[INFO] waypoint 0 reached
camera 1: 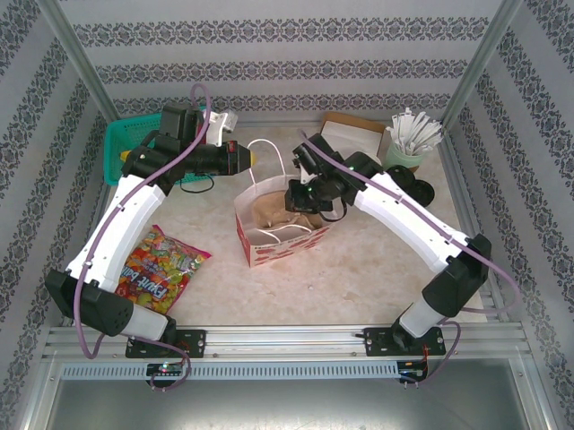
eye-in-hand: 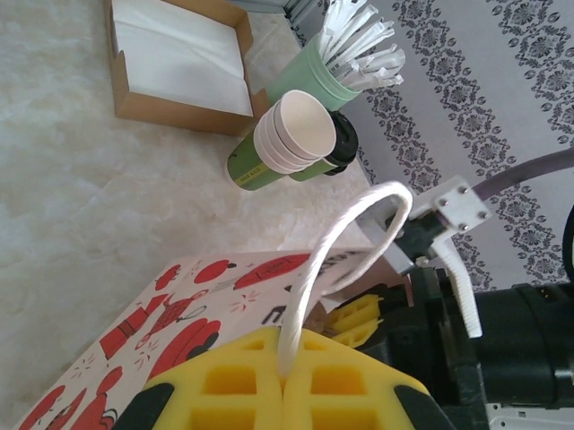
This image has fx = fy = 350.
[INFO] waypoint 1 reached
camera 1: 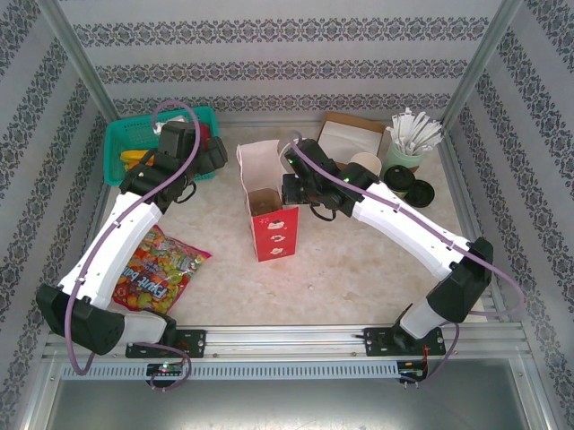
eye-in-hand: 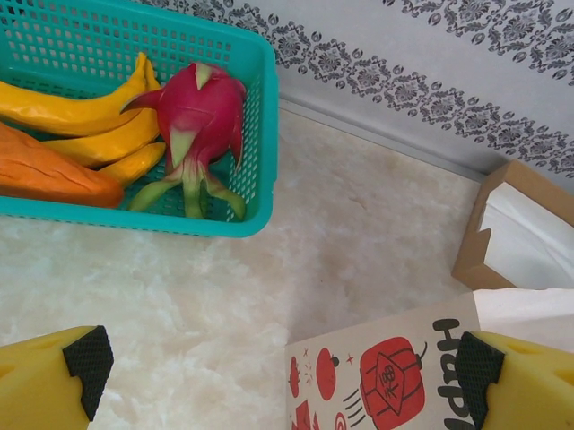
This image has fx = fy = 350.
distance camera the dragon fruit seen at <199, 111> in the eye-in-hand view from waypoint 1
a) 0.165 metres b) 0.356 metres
b)
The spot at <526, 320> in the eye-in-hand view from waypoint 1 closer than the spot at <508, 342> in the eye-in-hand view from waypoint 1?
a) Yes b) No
b)
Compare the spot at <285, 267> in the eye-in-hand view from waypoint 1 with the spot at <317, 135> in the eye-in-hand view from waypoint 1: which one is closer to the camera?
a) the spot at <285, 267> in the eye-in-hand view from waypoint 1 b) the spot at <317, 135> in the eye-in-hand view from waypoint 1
a)
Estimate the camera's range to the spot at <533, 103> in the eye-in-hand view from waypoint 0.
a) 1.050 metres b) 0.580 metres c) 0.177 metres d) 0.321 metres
b)
